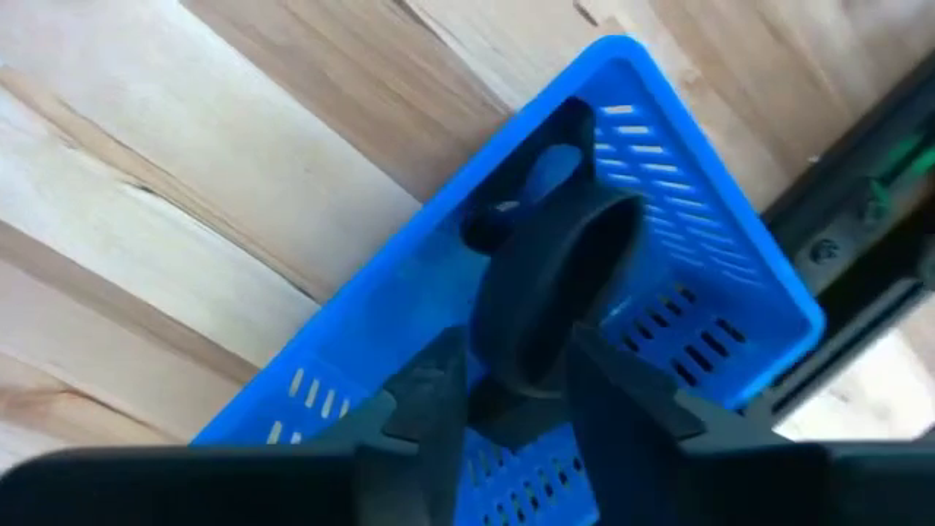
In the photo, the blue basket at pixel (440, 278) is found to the left of the gripper.
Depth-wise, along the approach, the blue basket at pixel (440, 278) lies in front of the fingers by 0.066 metres.
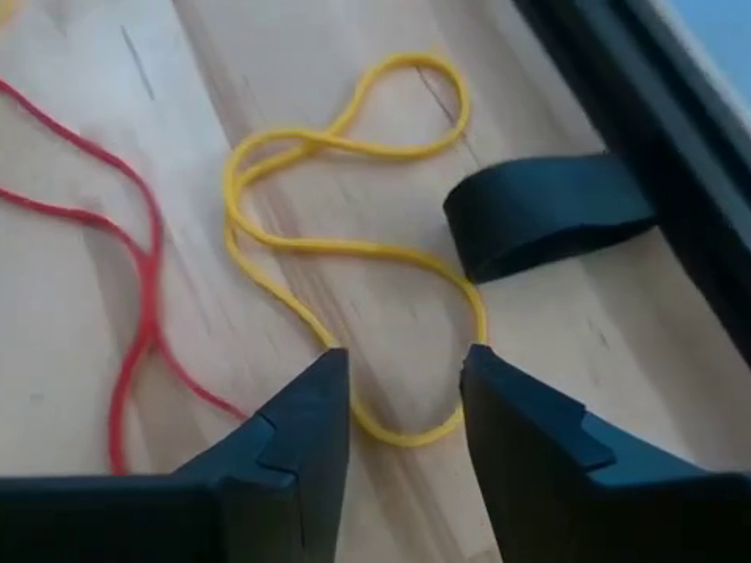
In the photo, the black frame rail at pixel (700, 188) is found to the right of the gripper.
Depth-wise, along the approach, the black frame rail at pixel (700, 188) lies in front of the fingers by 0.025 metres.
